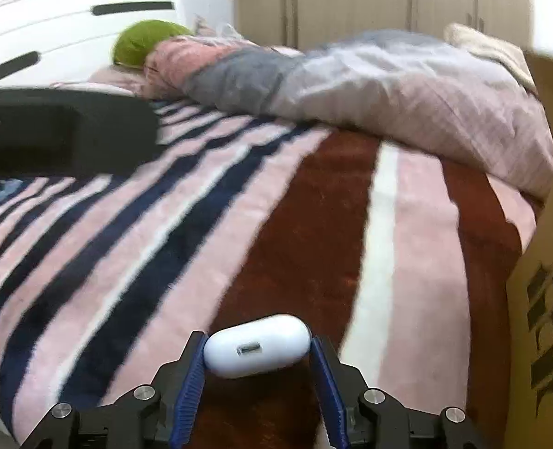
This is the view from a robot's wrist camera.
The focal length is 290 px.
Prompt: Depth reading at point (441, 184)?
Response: 26.3 cm

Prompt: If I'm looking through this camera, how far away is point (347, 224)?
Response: 20.9 cm

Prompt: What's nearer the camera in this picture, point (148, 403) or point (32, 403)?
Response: point (148, 403)

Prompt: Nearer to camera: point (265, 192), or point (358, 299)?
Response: point (358, 299)

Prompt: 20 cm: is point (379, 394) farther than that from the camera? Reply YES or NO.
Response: NO

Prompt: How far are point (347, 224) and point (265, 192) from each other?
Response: 7.6 cm

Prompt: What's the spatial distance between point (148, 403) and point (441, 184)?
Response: 30.6 cm

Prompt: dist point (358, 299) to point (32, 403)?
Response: 21.2 cm

